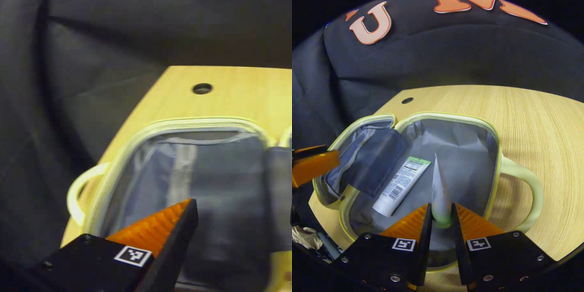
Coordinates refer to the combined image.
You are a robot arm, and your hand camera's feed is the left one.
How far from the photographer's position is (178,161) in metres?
0.316

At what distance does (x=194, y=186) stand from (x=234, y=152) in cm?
8.4

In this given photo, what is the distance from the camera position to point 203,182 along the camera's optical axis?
276 mm

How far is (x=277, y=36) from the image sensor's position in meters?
0.354

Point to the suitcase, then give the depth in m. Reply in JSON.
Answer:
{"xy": [194, 127], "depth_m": 0.320}

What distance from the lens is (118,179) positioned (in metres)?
0.301

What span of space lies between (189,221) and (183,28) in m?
0.512

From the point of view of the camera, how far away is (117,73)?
26.29 inches

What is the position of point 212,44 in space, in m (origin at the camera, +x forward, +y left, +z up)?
(0.461, -0.157, 0.304)

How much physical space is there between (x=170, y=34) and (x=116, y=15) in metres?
0.181

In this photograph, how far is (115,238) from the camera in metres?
0.101

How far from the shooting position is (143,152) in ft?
1.119

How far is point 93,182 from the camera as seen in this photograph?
0.351m

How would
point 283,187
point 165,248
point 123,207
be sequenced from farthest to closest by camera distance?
point 123,207, point 283,187, point 165,248

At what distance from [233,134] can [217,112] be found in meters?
0.125

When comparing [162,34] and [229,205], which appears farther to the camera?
[162,34]

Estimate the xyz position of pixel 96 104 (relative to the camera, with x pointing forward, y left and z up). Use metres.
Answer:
(0.761, 0.200, 0.164)
